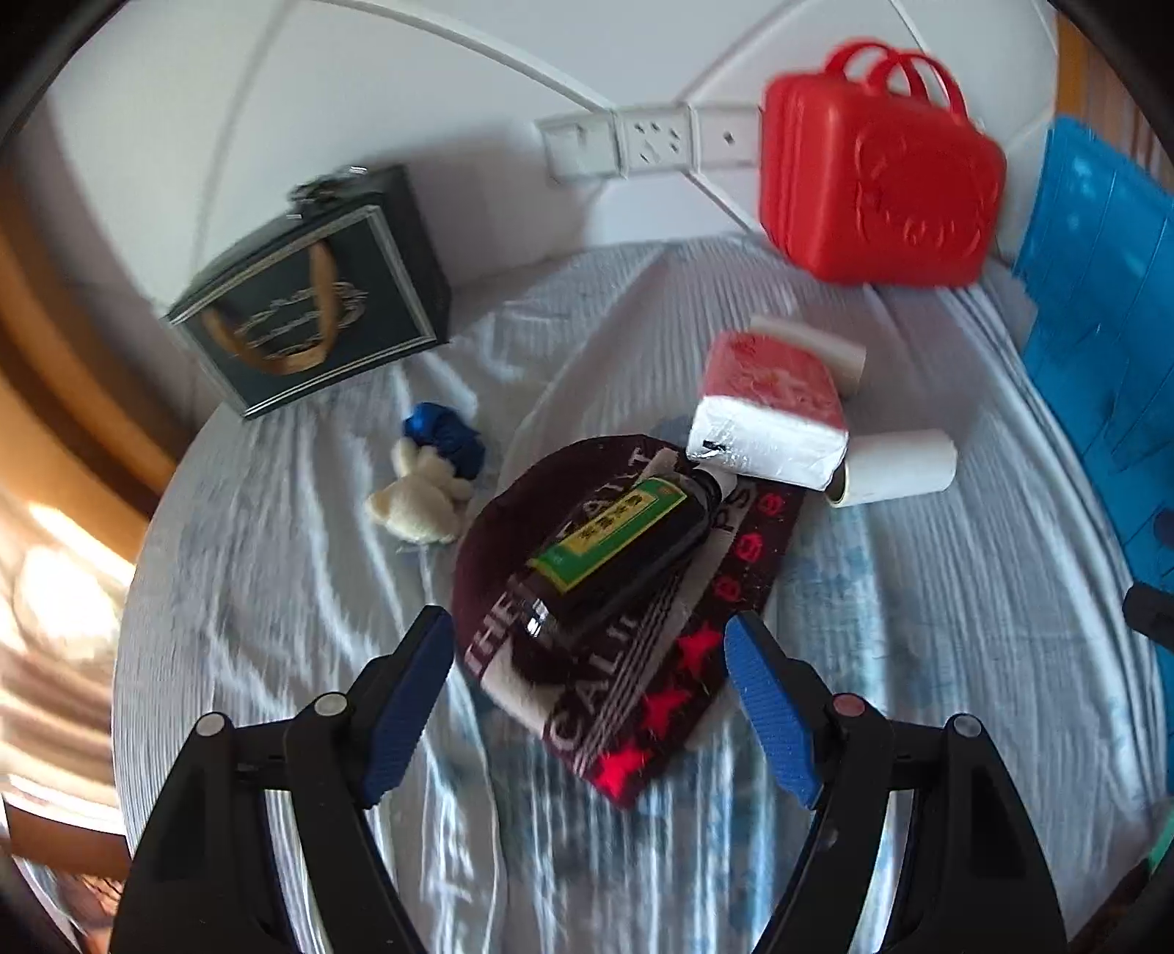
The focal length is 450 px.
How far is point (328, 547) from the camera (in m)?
0.301
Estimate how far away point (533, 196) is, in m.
0.396
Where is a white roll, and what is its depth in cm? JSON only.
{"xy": [910, 461], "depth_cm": 22.7}
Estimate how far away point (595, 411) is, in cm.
32.7
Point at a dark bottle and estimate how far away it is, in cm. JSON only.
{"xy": [601, 568], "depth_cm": 20.3}
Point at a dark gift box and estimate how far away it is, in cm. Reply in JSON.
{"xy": [336, 289], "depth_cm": 32.0}
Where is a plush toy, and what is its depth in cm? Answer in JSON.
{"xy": [417, 508], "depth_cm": 26.7}
